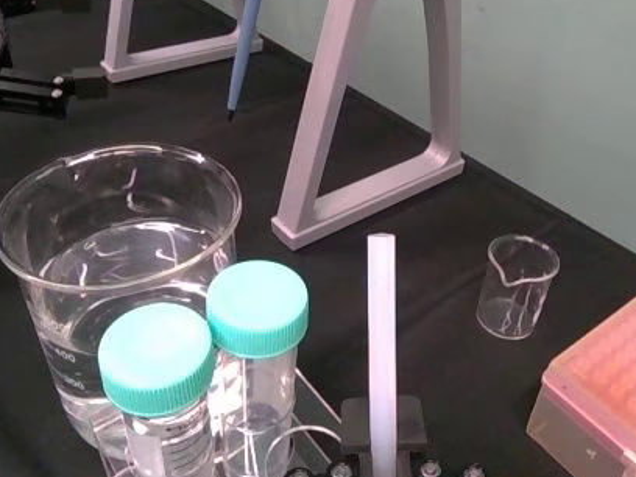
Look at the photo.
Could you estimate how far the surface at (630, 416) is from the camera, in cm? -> 26
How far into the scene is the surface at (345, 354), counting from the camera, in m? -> 0.35
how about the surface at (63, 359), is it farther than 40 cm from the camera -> No.
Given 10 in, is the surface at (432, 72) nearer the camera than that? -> No.
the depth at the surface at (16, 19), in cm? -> 68
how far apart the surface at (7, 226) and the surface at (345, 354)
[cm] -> 19
